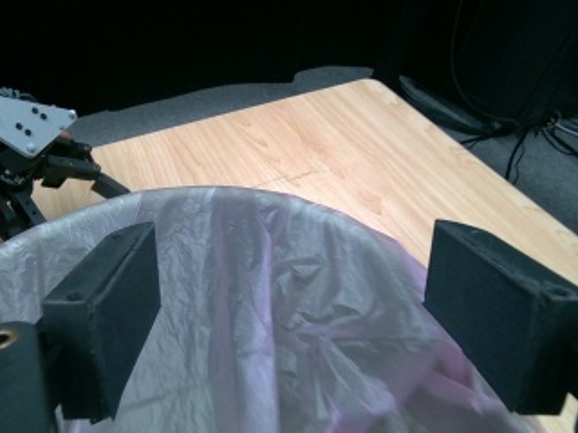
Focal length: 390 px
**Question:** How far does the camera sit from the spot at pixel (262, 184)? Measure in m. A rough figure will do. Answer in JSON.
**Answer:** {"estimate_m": 0.47}

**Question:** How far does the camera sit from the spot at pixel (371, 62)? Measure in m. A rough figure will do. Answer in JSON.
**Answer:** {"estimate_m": 1.75}

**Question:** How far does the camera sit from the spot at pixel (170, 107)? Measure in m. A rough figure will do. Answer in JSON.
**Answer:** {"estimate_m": 1.44}

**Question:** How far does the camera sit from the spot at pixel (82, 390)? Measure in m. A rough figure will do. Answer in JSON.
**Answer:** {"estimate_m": 0.06}

